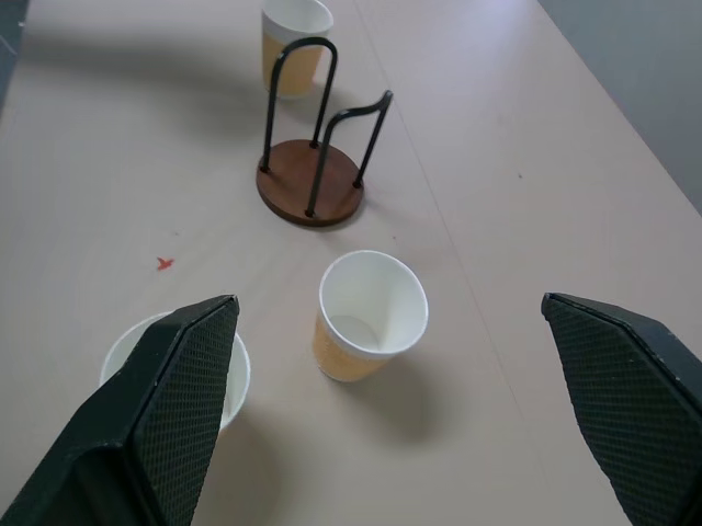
Is distance camera to the surface at 71,103 smaller than 20 centimetres?
no
The surface at 335,256 is how far from the camera? Use cm. Answer in a sentence.
The surface at 335,256 appears at a camera distance of 38.1 centimetres.
What distance is the surface at 610,421 from the camera at? Use cm. Answer in a sentence.
Judging by eye, the surface at 610,421 is 7.8 centimetres from the camera.
